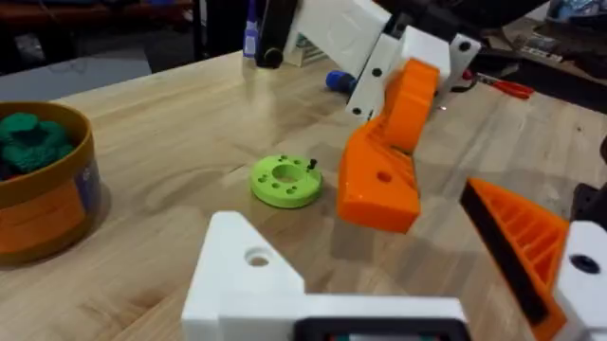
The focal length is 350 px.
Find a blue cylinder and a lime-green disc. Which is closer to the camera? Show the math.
Blue cylinder: at (337, 80), depth ≈ 67.2 cm
Lime-green disc: at (286, 180), depth ≈ 44.4 cm
Comparison: 44.4 < 67.2
Closer to the camera: lime-green disc
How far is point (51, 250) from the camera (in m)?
0.313
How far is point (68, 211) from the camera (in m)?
0.305
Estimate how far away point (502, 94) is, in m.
0.804
